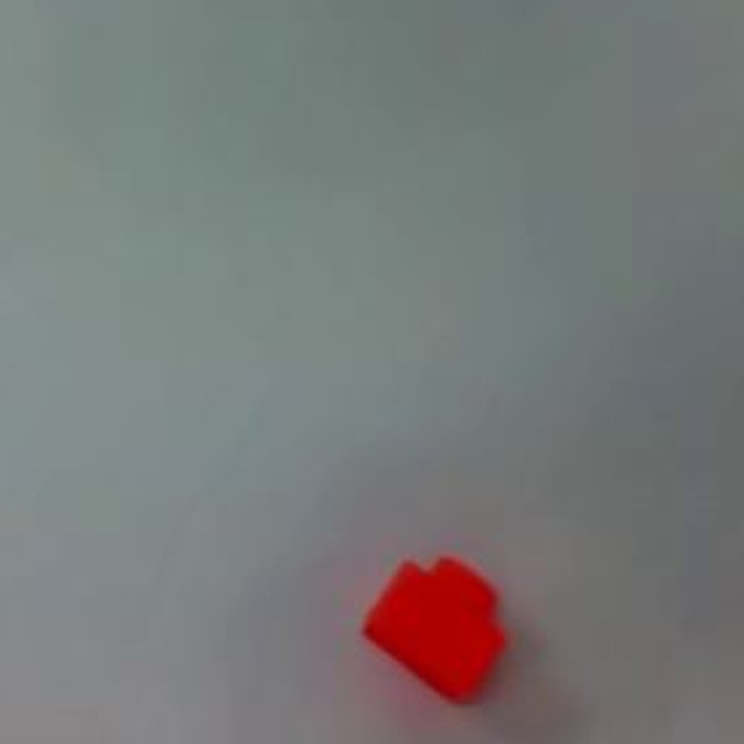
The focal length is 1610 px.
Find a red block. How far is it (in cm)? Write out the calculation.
Location: (436, 625)
Edge pixels: (410, 668), (479, 576)
Size in the image = √((479 - 410)² + (668 - 576)²) = 115 px
Physical size ≈ 1.5 cm
Depth = focal length · physical size / size in the image = 1610 · 1.5 / 115 = 21.0 cm
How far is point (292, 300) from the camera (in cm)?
24.4
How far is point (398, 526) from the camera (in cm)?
23.0
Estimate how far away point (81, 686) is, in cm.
22.5
